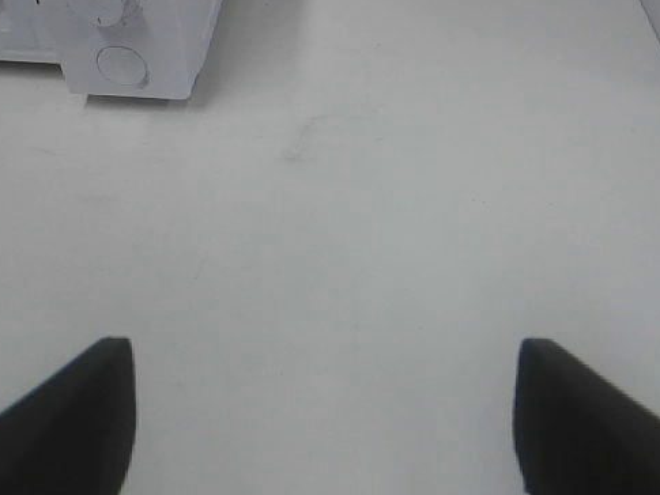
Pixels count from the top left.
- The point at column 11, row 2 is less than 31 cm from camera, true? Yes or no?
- no
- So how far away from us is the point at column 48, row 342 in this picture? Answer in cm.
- 40 cm
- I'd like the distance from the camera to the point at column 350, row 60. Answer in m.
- 0.58 m
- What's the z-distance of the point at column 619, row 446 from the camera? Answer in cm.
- 9 cm
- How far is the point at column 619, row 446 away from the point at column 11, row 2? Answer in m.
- 0.49 m
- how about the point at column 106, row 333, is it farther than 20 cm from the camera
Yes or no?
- yes
